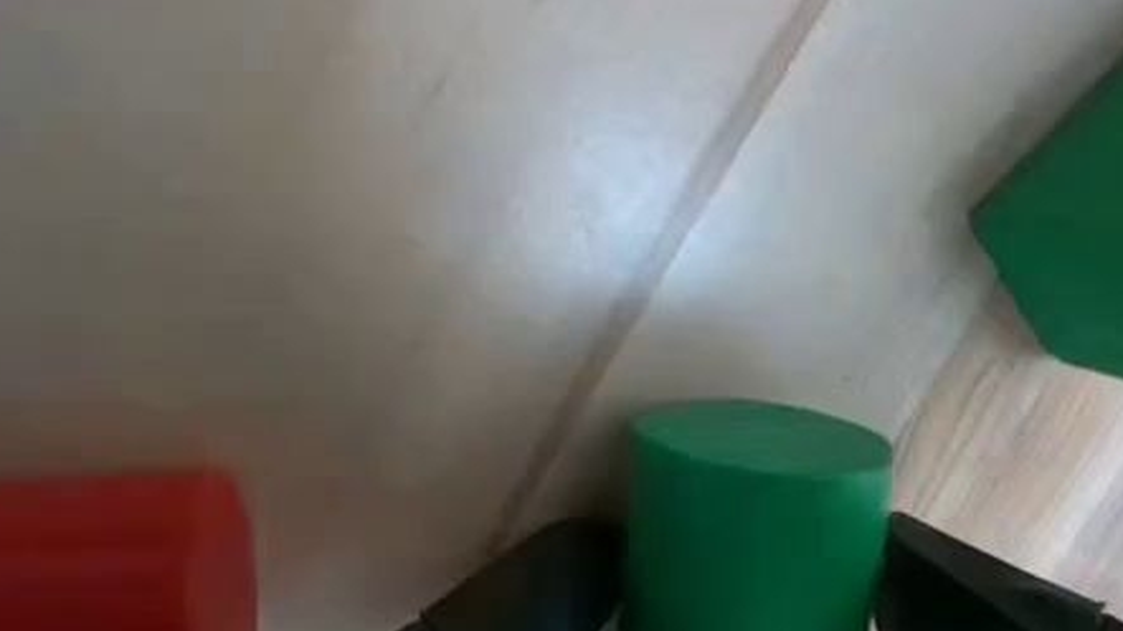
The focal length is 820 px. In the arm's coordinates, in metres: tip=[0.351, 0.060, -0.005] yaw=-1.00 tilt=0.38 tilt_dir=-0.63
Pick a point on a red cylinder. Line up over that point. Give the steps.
Red cylinder: pixel (29, 594)
Going straight down, the gripper lands at: (746, 547)
Gap right in the picture ≈ -0.072 m
Gap up in the picture ≈ 0.013 m, after correcting for the viewing angle (in raw pixels, the point is below the landing spot)
Picture right, in the arm's axes = (cos(yaw), sin(yaw)) = (cos(-1.00), sin(-1.00)) = (0.540, -0.841)
Picture up, in the arm's axes = (-sin(yaw), cos(yaw)) = (0.841, 0.540)
Move = gap right × picture right + gap up × picture up = -0.072 × (0.540, -0.841) + 0.013 × (0.841, 0.540) = (-0.028, 0.068) m
Target = tip + move = (0.351, 0.060) + (-0.028, 0.068) = (0.323, 0.128) m
Length of the move = √((-0.028)² + 0.068²) = 0.074 m
Lined up before moving (within 0.02 m)? 0.074 ≥ 0.02, so no
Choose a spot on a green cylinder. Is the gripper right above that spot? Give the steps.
Green cylinder: pixel (751, 586)
Going straight down, the gripper lands at: (746, 547)
Gap right in the picture ≈ -0.011 m
Gap up in the picture ≈ 0.006 m, after correcting for the viewing angle (in raw pixels, the point is below the landing spot)
Picture right, in the arm's axes = (cos(yaw), sin(yaw)) = (cos(-1.00), sin(-1.00)) = (0.540, -0.841)
Picture up, in the arm's axes = (-sin(yaw), cos(yaw)) = (0.841, 0.540)
Move = gap right × picture right + gap up × picture up = -0.011 × (0.540, -0.841) + 0.006 × (0.841, 0.540) = (-0.001, 0.012) m
Target = tip + move = (0.351, 0.060) + (-0.001, 0.012) = (0.350, 0.072) m
Length of the move = √((-0.001)² + 0.012²) = 0.012 m
Lined up (within 0.02 m)? 0.012 < 0.02, so yes
